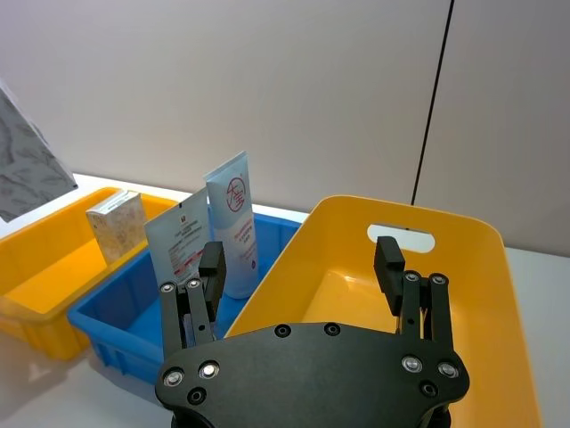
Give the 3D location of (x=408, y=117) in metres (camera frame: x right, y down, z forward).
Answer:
(0.174, -0.136, 0.500)

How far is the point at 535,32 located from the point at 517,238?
29.3 cm

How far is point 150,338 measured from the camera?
39.6cm

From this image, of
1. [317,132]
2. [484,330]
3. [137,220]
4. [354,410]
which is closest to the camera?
[354,410]

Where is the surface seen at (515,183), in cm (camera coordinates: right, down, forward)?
(32.6, -4.1, 49.5)

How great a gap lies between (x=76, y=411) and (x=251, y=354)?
31.7cm

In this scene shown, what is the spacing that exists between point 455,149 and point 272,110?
0.929 feet

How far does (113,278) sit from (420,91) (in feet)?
1.48

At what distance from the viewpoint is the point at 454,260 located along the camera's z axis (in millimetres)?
417

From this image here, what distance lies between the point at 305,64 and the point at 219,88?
0.15m

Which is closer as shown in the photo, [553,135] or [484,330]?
[484,330]

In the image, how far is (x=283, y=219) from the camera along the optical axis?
18.99 inches

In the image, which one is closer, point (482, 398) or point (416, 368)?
point (416, 368)

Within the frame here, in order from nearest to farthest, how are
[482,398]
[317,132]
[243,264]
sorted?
[482,398], [243,264], [317,132]

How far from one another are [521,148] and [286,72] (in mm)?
345

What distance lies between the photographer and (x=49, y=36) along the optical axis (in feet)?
2.05

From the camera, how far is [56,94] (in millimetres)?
693

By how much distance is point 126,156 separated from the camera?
0.72 meters

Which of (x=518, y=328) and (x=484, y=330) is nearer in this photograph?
(x=518, y=328)

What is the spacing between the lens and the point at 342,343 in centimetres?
11.6

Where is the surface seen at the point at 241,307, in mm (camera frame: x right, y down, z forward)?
(-56, 119, 437)

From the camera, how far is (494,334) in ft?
1.00

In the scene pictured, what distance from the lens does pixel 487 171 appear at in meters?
0.50
